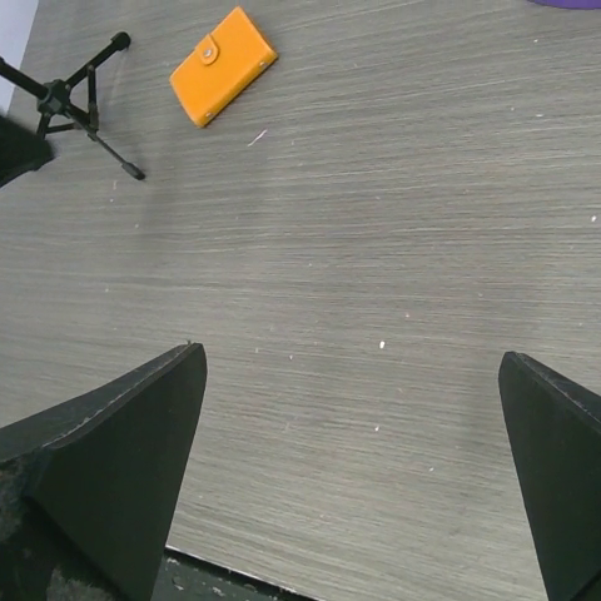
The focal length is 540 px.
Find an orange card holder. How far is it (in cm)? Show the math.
Location: (234, 55)
Opposite edges: (181, 103), (258, 31)
Span in the image = sqrt((258 - 181)**2 + (103 - 31)**2) = 105 px
Physical span ~ 10.4 cm
Depth = focal length * physical span / span in the image = 540 * 10.4 / 105 = 53.5 cm
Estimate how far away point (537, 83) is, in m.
0.40
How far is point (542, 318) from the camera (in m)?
0.36
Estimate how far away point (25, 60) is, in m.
0.72
